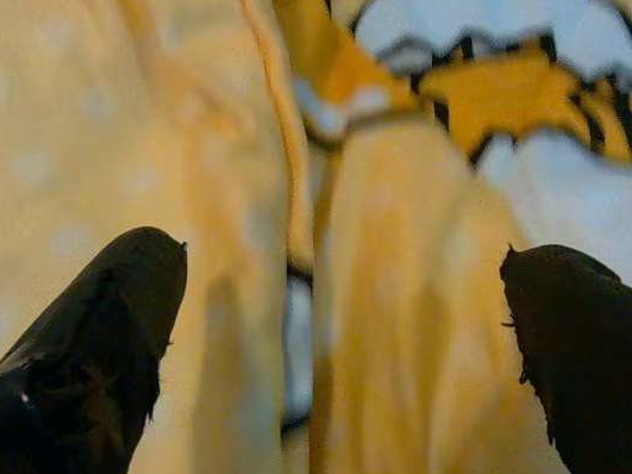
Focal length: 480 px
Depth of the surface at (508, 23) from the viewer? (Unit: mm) About 220 millimeters from the camera.
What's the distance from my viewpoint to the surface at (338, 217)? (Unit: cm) Roughly 16.6 centimeters from the viewpoint.
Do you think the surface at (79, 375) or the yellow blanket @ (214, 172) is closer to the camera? The surface at (79, 375) is in front.
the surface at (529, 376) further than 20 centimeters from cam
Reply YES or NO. NO
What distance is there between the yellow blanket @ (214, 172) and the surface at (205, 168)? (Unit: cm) Close to 0.4 centimeters.
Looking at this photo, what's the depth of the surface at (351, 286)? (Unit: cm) It's about 15.7 centimeters away.
